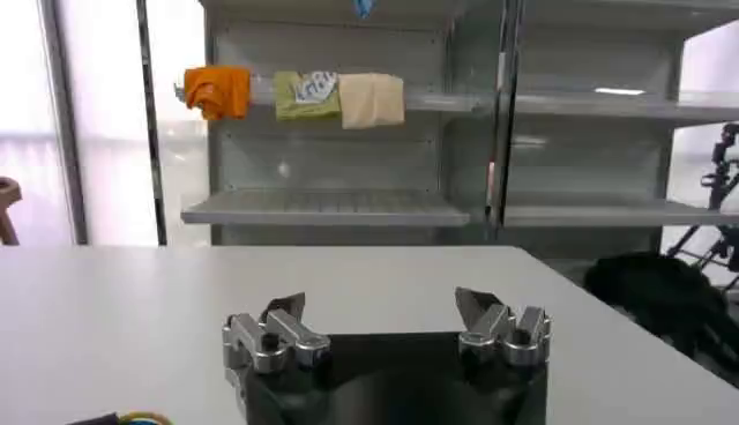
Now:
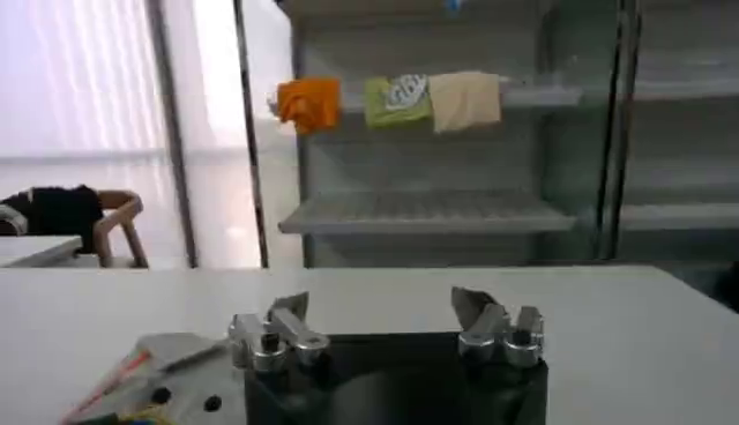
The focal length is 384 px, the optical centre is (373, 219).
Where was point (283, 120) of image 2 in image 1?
[189, 106]
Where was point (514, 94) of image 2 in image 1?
[418, 98]
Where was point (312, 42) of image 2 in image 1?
[225, 32]
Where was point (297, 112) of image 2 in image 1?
[204, 98]
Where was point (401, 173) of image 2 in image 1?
[314, 170]
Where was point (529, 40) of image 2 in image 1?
[435, 53]
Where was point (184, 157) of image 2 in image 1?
[77, 144]
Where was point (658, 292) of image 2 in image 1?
[513, 265]
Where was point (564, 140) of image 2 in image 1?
[462, 145]
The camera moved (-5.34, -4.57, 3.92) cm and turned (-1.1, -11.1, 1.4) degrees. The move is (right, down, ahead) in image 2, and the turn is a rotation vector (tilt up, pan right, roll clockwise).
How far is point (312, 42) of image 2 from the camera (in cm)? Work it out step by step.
Same point in image 1: (225, 32)
Lens distortion: small
Without the rotation = (225, 32) rotated by (1.1, 11.1, -1.4) degrees = (300, 36)
Disparity in x = 300 - 312 = -12 px
Pixels from centre = 300 - 373 = -73 px
Depth = (focal length * move right - pixels from centre * move ahead) / disparity = (384 * (-5.34) - (-73) * 3.92) / (-12) = (-2050.56 - (-286.16)) / (-12) = -1764.4 / (-12) = 147.0 cm
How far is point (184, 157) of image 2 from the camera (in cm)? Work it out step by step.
Same point in image 1: (77, 144)
Lens distortion: small
Without the rotation = (77, 144) rotated by (1.1, 11.1, -1.4) degrees = (179, 151)
Disparity in y = 151 - 157 = -6 px, too small to triangulate
Depth by eye: about 186.1 cm
